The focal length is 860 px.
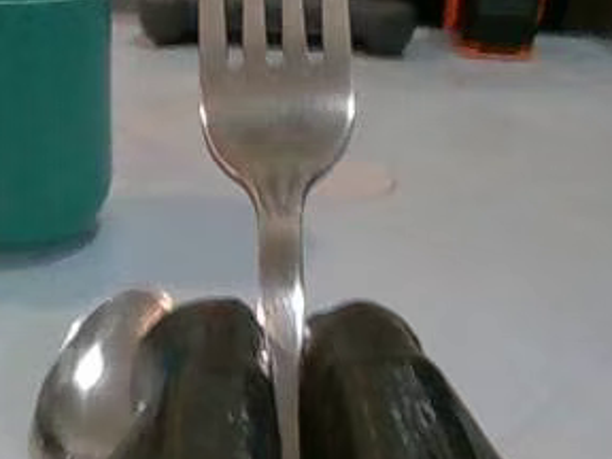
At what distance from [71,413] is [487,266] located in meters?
0.193

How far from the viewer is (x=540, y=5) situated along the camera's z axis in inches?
26.44

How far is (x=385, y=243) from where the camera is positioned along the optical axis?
0.358m

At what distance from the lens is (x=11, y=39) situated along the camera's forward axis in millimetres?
279

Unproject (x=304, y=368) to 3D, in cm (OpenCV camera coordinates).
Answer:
(0.0, 1.5, 9.2)

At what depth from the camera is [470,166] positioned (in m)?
0.453

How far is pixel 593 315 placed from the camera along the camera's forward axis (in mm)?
316

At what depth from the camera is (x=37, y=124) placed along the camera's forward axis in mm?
295

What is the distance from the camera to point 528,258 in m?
0.357

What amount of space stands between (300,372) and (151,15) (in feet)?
1.943

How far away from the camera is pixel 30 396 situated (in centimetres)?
23.8

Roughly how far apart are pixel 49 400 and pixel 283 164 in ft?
0.387

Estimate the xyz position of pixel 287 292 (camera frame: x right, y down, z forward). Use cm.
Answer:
(-0.3, 0.8, 11.1)

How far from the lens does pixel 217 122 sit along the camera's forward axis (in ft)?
0.400

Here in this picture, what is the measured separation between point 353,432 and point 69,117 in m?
0.254

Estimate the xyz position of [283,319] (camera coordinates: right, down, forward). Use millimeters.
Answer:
(-3, 11, 108)

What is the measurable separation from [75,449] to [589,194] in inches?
12.09
